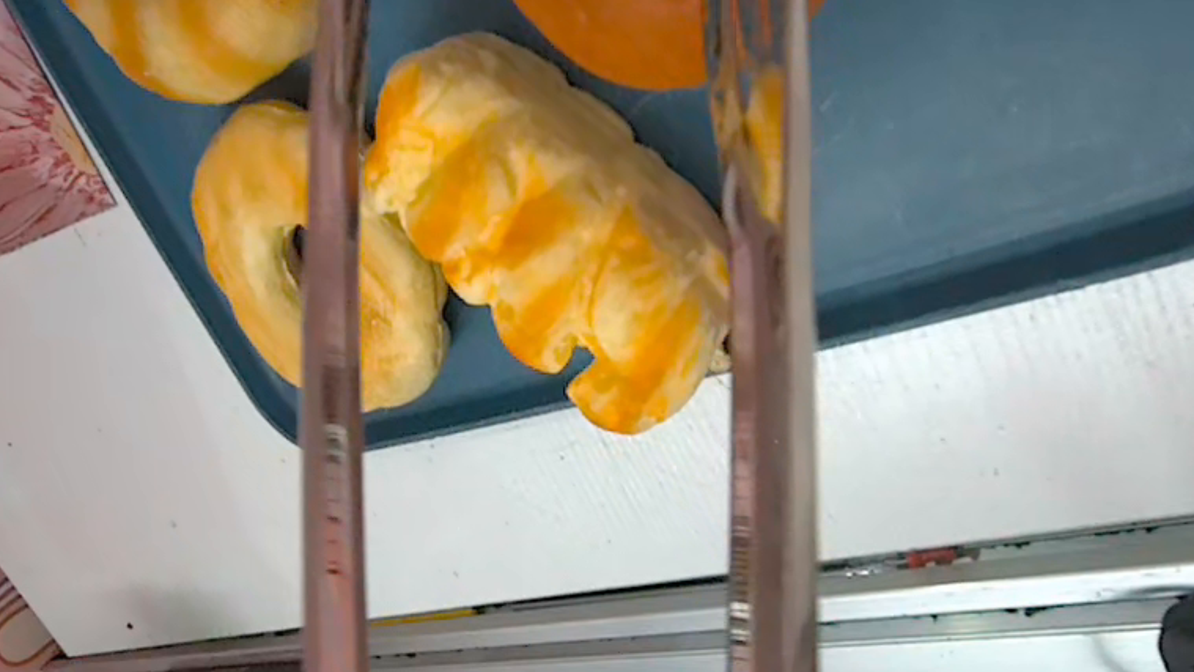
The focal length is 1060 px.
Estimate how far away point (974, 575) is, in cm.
31.5
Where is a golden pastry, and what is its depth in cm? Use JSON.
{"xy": [195, 0], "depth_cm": 30.7}
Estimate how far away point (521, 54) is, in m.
0.287
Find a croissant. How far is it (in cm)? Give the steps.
Position in the image: (552, 217)
Edge pixels: (392, 69), (707, 370)
Size in the image = √((707 − 392)² + (370 − 69)²) = 436 px
True size ≈ 10.9 cm
Distance = focal length × true size ÷ size in the image = 1060 × 10.9 ÷ 436 = 26.5 cm
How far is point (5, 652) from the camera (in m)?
0.842
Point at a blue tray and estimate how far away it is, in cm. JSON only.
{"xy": [1076, 40], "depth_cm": 22.5}
